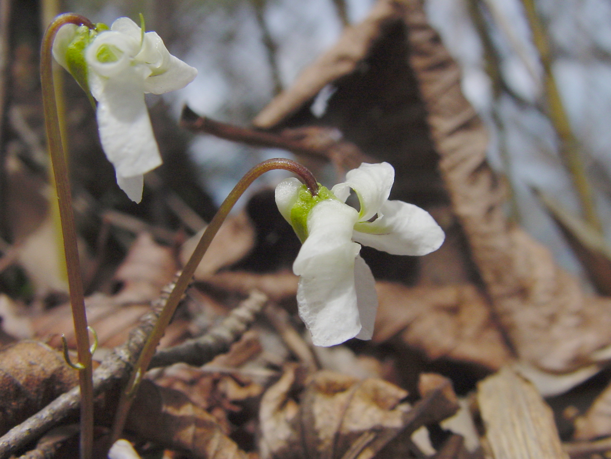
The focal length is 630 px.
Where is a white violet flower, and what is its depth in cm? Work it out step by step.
Location: (122, 89)
Edges: (104, 25), (139, 201)
Apparent span = √((139 − 104)² + (201 − 25)²) = 179 px
Actual span ≈ 1.4 cm
Depth = focal length × actual span ÷ apparent span = 630 × 1.4 ÷ 179 = 4.9 cm
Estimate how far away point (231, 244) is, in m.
0.099
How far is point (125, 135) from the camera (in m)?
0.047
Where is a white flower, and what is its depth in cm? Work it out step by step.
Location: (338, 248)
Edges: (317, 345), (378, 164)
Apparent span = √((378 − 317)² + (345 − 164)²) = 191 px
Actual span ≈ 1.6 cm
Depth = focal length × actual span ÷ apparent span = 630 × 1.6 ÷ 191 = 5.3 cm
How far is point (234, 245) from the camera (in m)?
0.099
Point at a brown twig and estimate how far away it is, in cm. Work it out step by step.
Location: (247, 135)
Edges: (180, 117), (328, 157)
Apparent span = √((328 − 180)² + (157 − 117)²) = 153 px
Actual span ≈ 2.2 cm
Depth = focal length × actual span ÷ apparent span = 630 × 2.2 ÷ 153 = 9.1 cm
